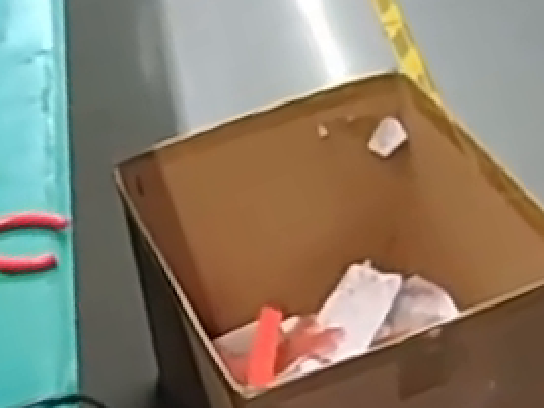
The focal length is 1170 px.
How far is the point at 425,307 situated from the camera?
1548 millimetres

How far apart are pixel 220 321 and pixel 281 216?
6.57 inches

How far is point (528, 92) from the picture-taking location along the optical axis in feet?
7.289

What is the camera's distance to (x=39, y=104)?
2.832 ft

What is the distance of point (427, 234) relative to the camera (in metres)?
1.555

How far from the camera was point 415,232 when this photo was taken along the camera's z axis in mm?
1579

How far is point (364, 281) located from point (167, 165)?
31.1cm

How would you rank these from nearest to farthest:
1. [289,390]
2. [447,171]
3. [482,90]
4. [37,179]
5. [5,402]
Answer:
[5,402], [37,179], [289,390], [447,171], [482,90]

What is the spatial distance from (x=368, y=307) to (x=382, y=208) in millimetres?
138

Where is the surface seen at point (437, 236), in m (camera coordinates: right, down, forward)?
(0.216, 0.043, 1.538)

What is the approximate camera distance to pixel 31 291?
0.714 meters

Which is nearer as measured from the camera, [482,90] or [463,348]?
[463,348]

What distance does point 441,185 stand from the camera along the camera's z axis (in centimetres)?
149.6

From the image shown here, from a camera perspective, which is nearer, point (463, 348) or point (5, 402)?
point (5, 402)

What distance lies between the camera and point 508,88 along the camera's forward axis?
2366 millimetres

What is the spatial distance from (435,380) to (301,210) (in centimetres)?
41.5

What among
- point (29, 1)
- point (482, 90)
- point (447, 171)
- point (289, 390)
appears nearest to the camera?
point (29, 1)

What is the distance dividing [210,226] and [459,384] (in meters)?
0.450

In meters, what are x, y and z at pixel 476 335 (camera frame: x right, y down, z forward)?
(0.209, 0.136, 1.204)

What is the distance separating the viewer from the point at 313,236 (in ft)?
5.188

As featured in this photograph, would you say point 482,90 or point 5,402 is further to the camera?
point 482,90

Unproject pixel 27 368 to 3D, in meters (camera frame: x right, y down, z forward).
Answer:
(-0.142, 0.096, 0.674)

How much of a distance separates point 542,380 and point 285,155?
468 mm
